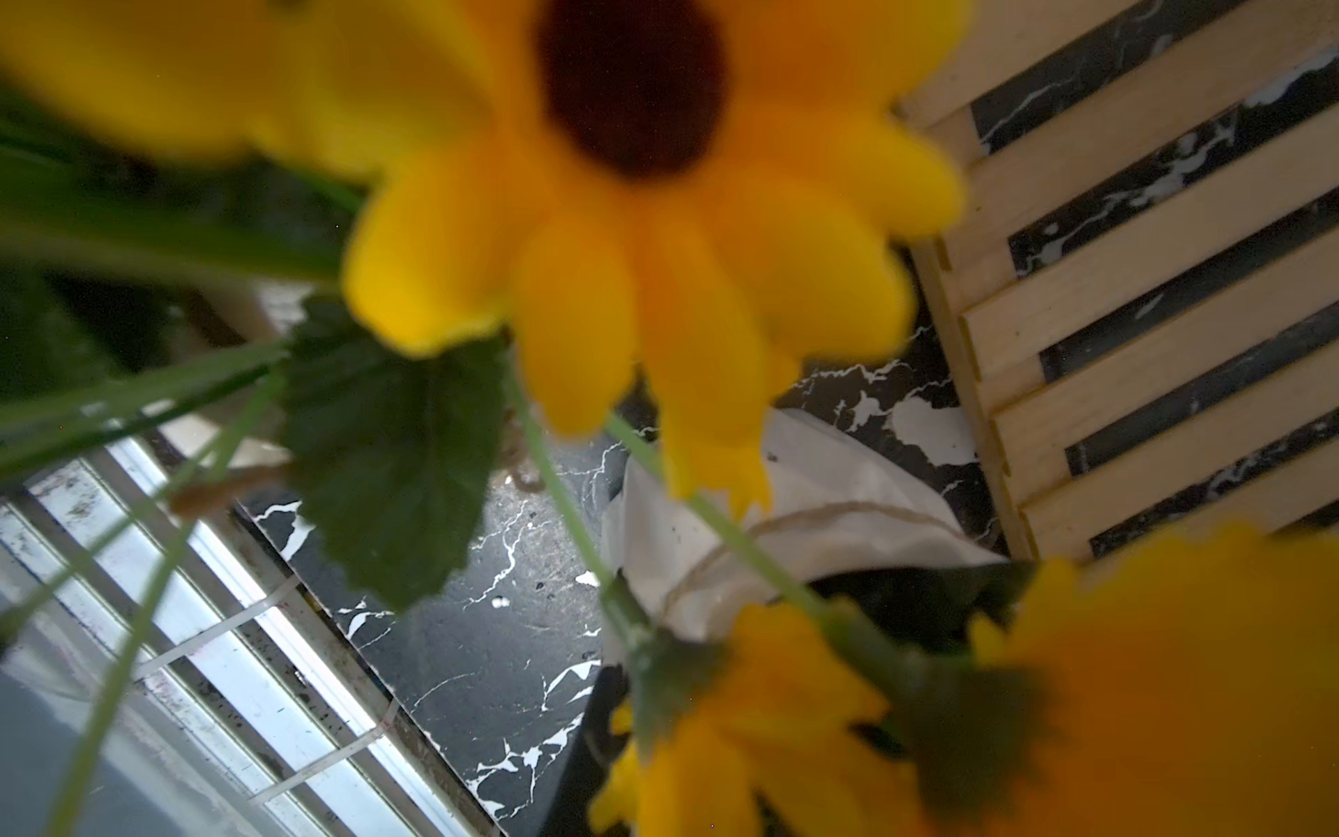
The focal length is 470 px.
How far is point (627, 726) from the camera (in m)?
0.07
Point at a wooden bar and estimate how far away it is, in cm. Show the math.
Pixel: (1020, 326)
Edges: (1142, 213), (1177, 275)
Size in pixels = √((1177 - 1142)² + (275 - 213)²) = 71 px
Physical size ≈ 2.0 cm
Distance = focal length · physical size / size in pixels = 470 · 2.0 / 71 = 13.2 cm
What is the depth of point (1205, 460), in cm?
14.4
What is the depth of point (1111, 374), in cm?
13.5
